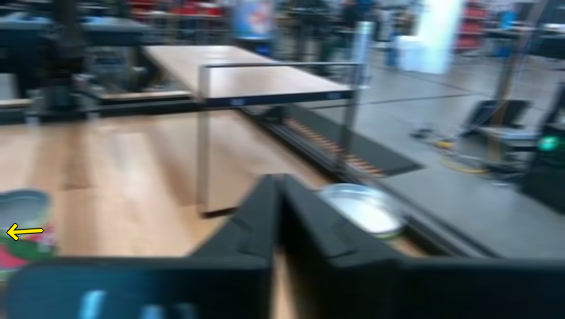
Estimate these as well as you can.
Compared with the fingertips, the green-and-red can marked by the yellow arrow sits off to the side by 0.203 m left.
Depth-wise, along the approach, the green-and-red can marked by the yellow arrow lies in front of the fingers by 0.135 m.
